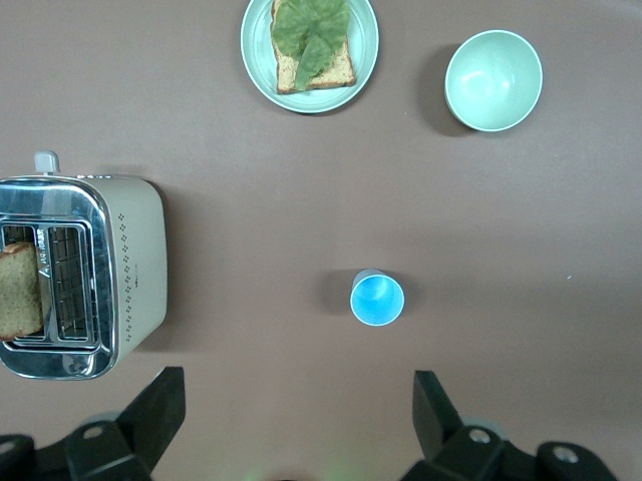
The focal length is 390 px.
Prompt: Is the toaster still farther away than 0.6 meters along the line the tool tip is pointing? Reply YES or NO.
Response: NO

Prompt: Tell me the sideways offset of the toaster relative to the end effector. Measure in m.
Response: left: 0.238 meters

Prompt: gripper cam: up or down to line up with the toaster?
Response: up

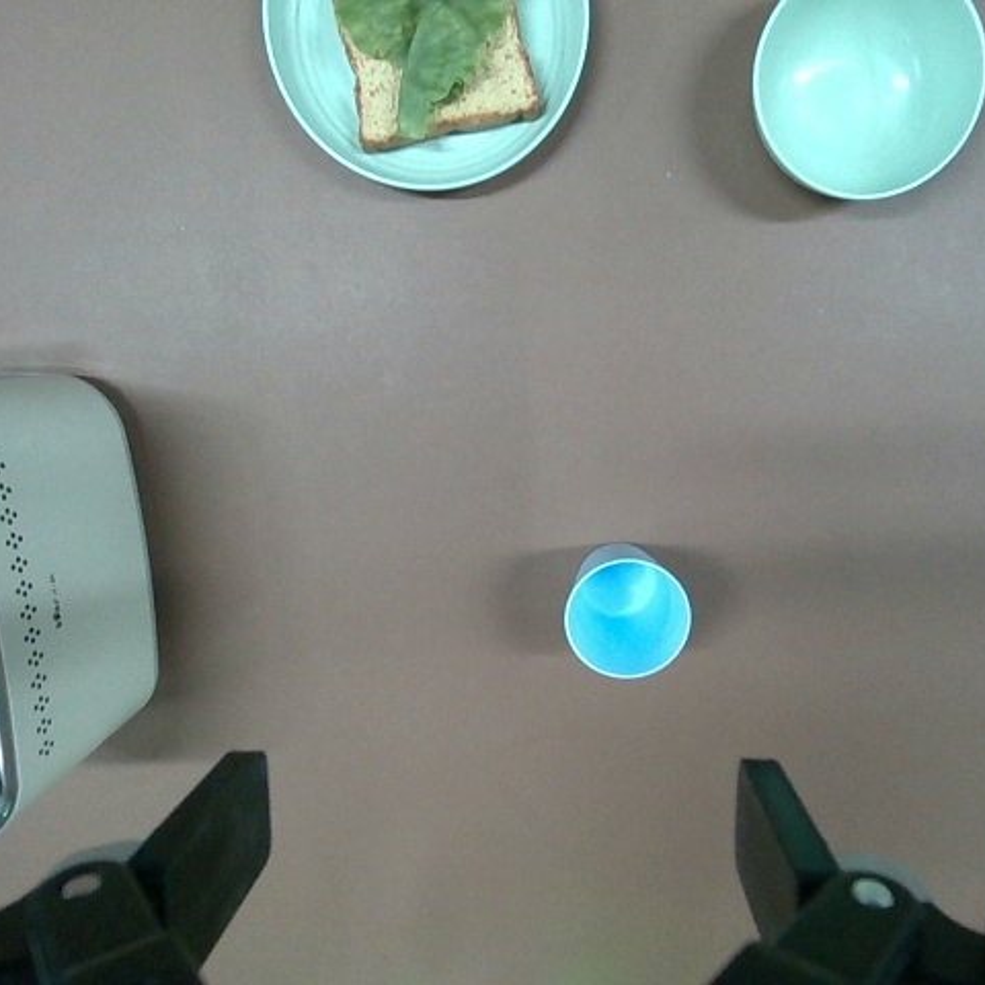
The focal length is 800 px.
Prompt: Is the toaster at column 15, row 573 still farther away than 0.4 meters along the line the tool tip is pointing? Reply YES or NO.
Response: NO

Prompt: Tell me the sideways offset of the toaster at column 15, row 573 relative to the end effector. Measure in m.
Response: left: 0.276 meters

